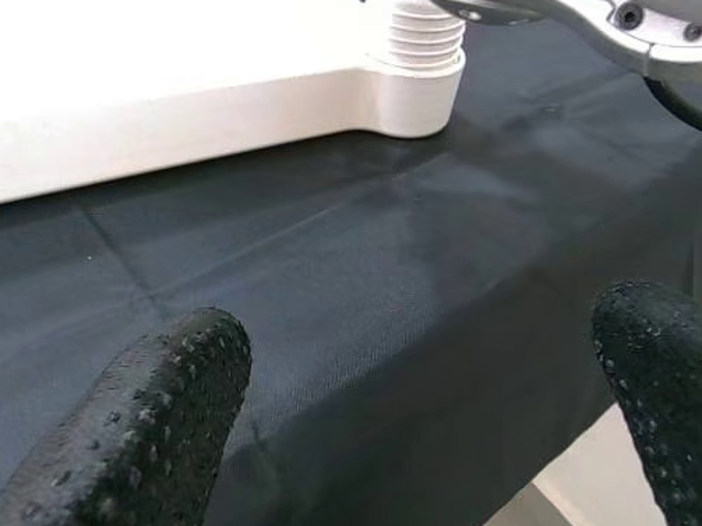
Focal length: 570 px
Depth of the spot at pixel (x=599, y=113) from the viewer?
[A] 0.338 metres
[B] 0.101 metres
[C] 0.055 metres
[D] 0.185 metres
A
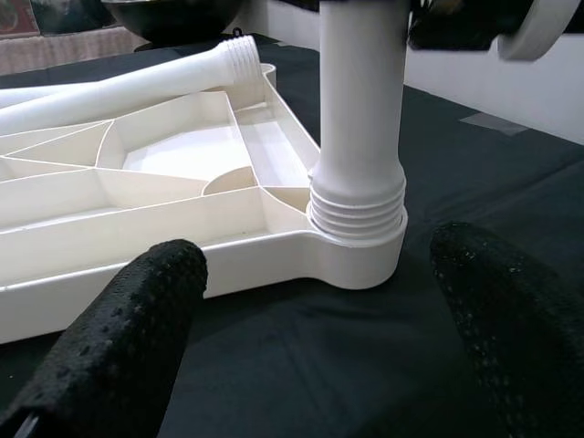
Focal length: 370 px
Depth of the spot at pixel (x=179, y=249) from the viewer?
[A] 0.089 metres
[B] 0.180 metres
A
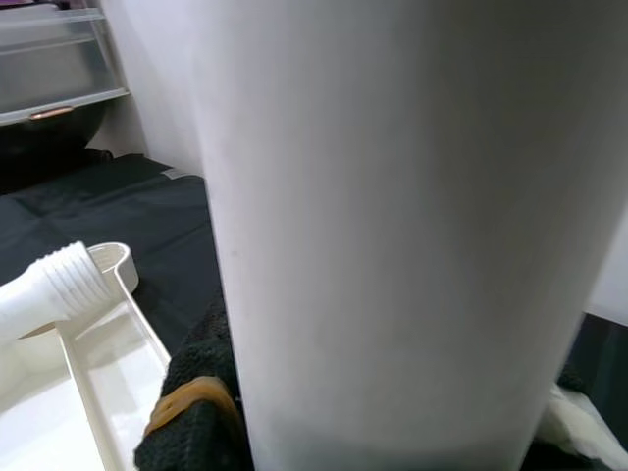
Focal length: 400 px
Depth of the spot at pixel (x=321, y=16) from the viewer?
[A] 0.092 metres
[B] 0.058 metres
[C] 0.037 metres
C
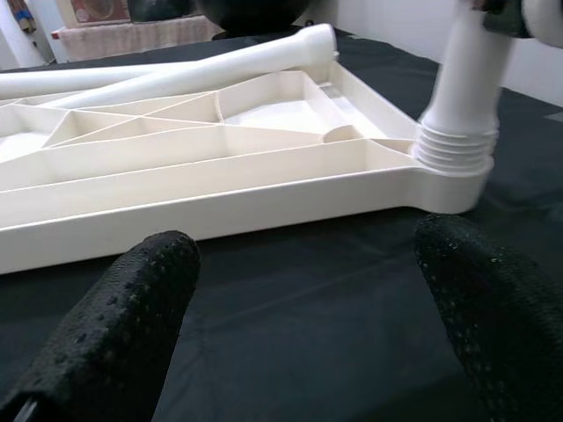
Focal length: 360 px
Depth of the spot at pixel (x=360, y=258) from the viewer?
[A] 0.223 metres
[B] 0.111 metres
A
